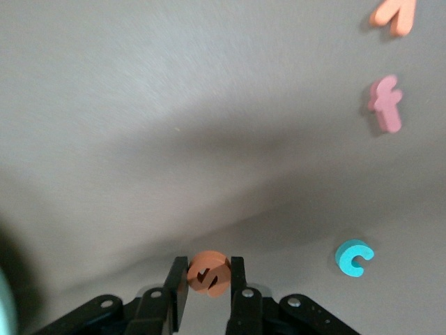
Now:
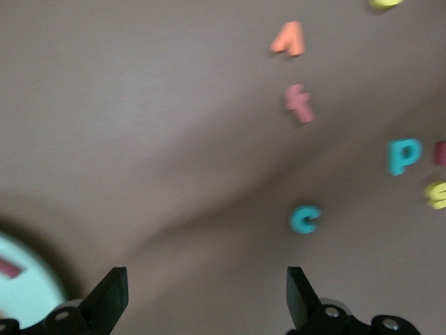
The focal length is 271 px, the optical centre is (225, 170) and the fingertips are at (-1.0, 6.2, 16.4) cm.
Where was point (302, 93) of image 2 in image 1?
[393, 92]
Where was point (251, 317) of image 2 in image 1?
out of view
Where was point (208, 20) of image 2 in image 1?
out of view
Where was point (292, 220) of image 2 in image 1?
[340, 257]
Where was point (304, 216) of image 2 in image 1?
[353, 255]
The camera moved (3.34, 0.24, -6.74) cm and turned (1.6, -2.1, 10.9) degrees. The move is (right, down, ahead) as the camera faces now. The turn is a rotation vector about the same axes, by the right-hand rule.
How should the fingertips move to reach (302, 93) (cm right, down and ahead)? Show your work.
In image 1: (393, 92)
Lens distortion: small
With the camera's turn undone = (393, 92) rotated by (-1.6, 2.1, -10.9) degrees = (388, 67)
Disparity in x = 388 - 302 = 86 px
Pixels from centre = 388 - 225 = 163 px
Depth = (focal length · move right - pixels from centre · move ahead) / disparity = (271 · 3.34 - 163 · (-6.74)) / 86 = (905.14 - (-1098.62)) / 86 = 2003.76 / 86 = 23.3 cm
Right of the camera = (x - centre x) · depth / focal length = (302 - 225) · 23.3 / 271 = 6.6 cm
Down from the camera = (y - centre y) · depth / focal length = (93 - 170) · 23.3 / 271 = -6.6 cm
From the fingertips = (right, down, depth) - fingertips = (6.6, -6.6, 23.3) - (-1.0, 6.2, 16.4) = (7.6, -12.8, 6.9) cm
Is that point where the fingertips would close? no
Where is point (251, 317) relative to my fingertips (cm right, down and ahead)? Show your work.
In image 1: out of view, so can't triangulate
Depth ≈ 27.0 cm
Right of the camera = (x - centre x) · depth / focal length = (251 - 225) · 27.0 / 271 = 2.6 cm
Down from the camera = (y - centre y) · depth / focal length = (317 - 170) · 27.0 / 271 = 14.6 cm
From the fingertips = (right, down, depth) - fingertips = (2.6, 14.6, 27.0) - (-1.0, 6.2, 16.4) = (3.6, 8.4, 10.6) cm
Is that point where the fingertips would close? no
